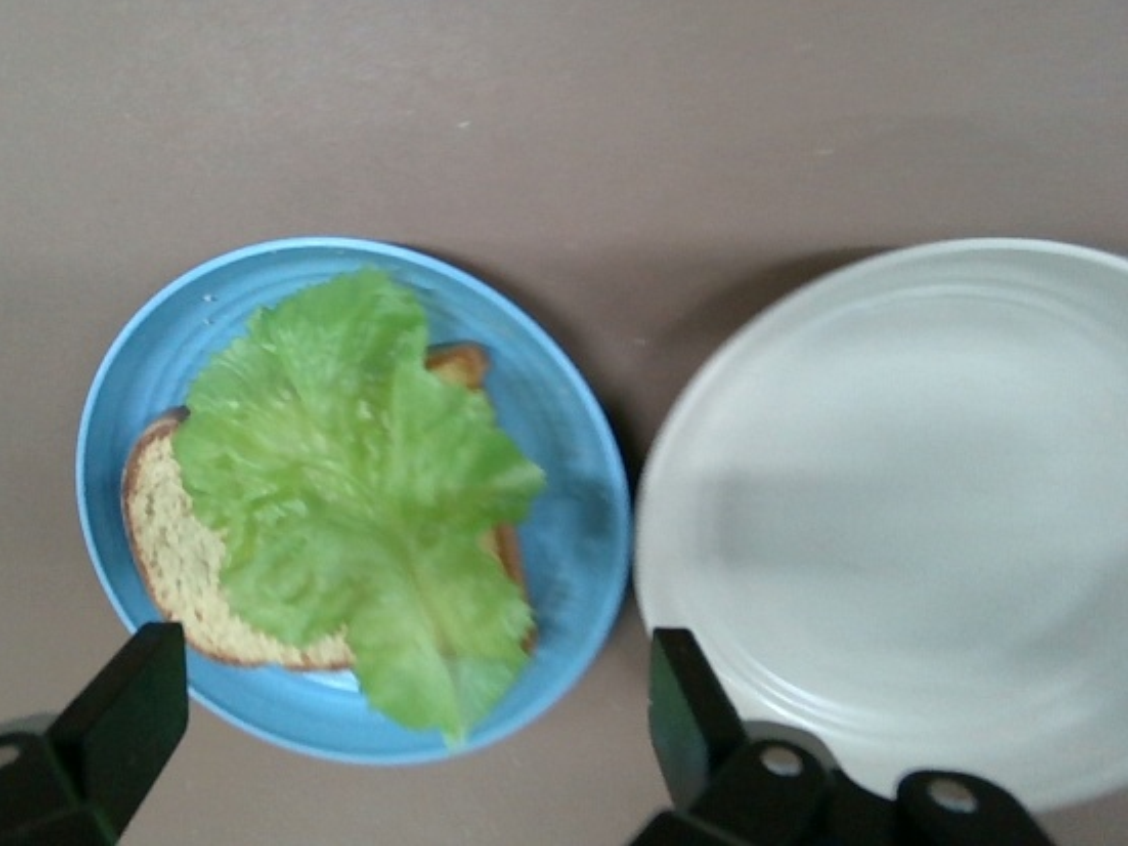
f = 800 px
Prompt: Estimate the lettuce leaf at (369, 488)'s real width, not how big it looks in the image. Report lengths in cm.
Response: ~10 cm

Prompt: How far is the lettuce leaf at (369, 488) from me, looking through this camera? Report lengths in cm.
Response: ~25 cm

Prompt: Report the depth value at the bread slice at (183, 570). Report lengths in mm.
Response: ~275 mm

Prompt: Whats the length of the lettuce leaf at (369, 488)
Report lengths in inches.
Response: ~6 in

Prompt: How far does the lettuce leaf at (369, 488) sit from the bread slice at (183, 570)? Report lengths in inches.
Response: ~3 in

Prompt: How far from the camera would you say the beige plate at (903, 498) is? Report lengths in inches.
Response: ~10 in

